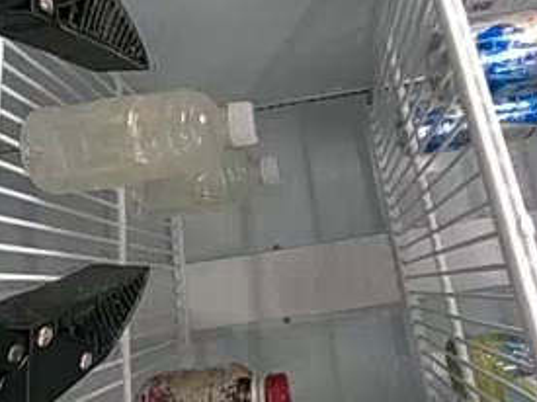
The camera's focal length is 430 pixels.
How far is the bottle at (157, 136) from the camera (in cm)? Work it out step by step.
Actual size ≈ 15.4 cm
Edge pixels: (22, 156), (252, 123)
Size in the image = sqrt((252 - 22)^2 + (156 - 123)^2) = 232 px
Depth = focal length * actual size / size in the image = 430 * 15.4 / 232 = 28.5 cm
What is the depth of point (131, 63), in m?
0.164
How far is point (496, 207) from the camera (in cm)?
20.8
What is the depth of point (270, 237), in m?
0.570
